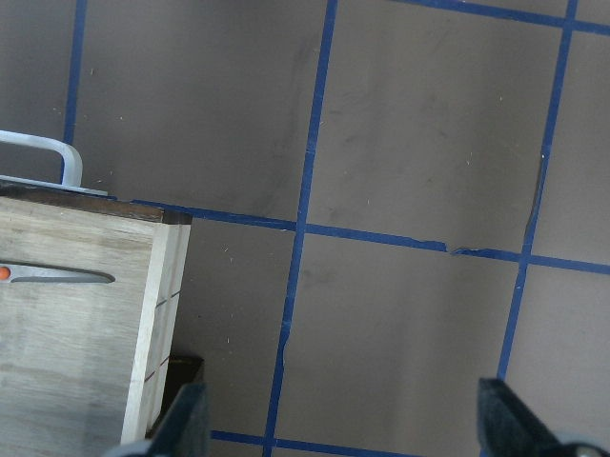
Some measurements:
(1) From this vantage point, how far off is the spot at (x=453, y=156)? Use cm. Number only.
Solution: 45.0
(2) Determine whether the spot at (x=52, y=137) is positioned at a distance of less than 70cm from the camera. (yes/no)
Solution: yes
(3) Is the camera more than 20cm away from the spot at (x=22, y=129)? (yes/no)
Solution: yes
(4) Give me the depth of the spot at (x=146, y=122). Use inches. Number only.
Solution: 17.4
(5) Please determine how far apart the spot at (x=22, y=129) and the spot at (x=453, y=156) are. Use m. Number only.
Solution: 0.435
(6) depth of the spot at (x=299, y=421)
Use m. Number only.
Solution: 0.481
